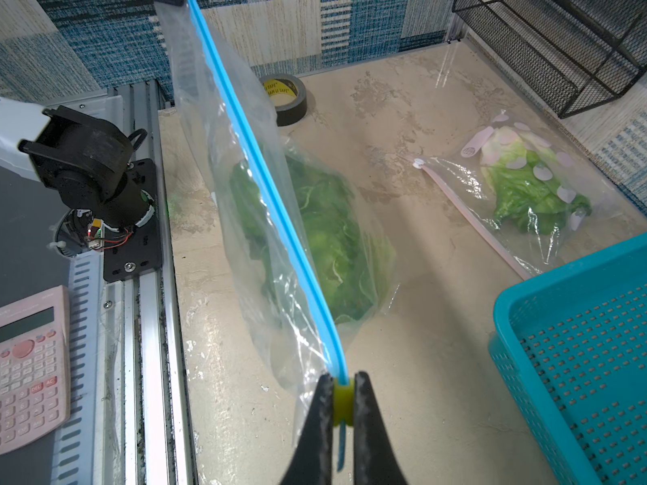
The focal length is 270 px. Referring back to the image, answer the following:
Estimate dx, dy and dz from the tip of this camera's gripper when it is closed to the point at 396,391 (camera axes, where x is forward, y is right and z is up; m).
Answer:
(0.222, 0.080, -0.114)

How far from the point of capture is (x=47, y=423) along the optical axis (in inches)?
12.22

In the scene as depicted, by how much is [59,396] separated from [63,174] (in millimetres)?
226

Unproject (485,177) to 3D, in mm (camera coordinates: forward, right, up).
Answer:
(410, 254, 95)

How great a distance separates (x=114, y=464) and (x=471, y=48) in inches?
36.69

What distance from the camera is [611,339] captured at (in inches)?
13.15

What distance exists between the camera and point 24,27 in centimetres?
47.6

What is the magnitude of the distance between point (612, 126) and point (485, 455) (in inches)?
21.64

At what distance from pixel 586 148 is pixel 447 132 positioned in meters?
0.27

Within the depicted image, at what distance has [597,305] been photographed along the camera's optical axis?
1.149 feet

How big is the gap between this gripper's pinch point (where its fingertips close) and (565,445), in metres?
0.24

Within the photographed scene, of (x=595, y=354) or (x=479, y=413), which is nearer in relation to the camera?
(x=479, y=413)

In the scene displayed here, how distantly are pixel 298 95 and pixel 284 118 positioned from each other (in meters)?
0.05

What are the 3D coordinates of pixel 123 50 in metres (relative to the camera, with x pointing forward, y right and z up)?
(0.538, -0.377, 0.339)

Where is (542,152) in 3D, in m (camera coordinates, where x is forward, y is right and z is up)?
(0.383, 0.328, 0.124)

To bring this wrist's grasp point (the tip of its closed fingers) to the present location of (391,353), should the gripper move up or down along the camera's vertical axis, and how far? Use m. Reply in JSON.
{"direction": "down", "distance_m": 0.079}

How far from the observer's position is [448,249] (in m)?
0.40

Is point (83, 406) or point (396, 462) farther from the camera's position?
point (83, 406)

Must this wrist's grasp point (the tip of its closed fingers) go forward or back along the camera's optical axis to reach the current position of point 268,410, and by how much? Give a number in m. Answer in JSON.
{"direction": "forward", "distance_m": 0.221}

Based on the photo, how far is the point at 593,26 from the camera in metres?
0.42

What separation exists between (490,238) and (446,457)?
0.891ft

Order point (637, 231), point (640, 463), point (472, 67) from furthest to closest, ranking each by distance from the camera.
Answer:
1. point (472, 67)
2. point (637, 231)
3. point (640, 463)

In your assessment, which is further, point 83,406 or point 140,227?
point 140,227

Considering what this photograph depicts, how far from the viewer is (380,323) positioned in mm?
353

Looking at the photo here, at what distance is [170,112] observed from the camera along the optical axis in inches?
21.46

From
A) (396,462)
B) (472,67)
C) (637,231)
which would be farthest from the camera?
(472,67)

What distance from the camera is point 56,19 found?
0.48 meters
